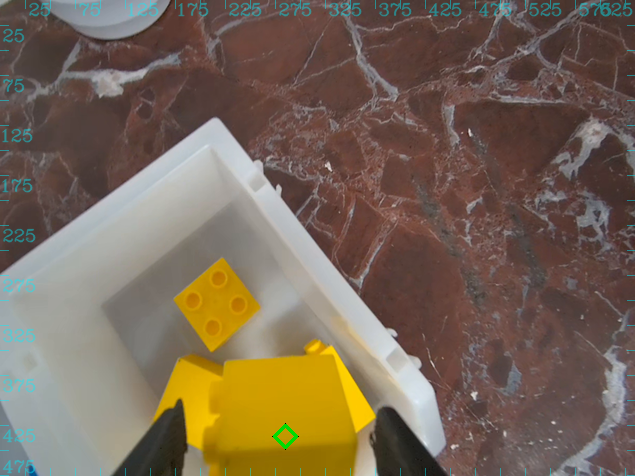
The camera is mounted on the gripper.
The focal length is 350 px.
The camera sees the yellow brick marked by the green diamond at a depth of 3.7 inches.
